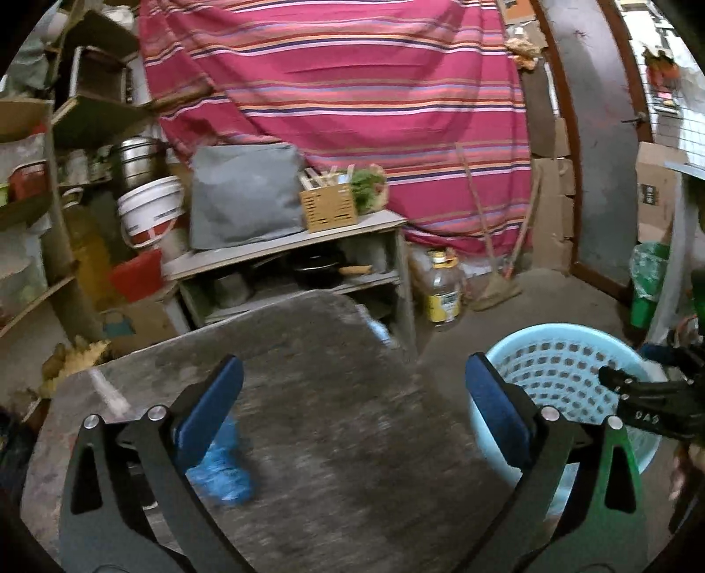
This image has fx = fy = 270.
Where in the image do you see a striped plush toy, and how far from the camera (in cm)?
I don't see a striped plush toy.
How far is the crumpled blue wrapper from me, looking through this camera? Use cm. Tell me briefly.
Around 17.3 cm.
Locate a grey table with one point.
[335, 419]
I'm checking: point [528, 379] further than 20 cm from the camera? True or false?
True.
